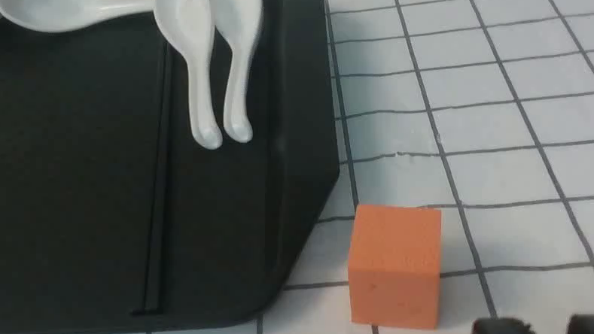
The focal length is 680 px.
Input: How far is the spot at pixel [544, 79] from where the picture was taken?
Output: Roughly 15.1 inches.
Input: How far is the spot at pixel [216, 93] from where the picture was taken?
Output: Roughly 15.5 inches.
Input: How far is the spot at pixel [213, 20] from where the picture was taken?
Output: Roughly 16.5 inches.
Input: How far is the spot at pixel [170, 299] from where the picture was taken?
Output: Roughly 11.4 inches.
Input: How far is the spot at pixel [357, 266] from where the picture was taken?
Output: Roughly 9.9 inches.
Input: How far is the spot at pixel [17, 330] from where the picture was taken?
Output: Roughly 11.1 inches.
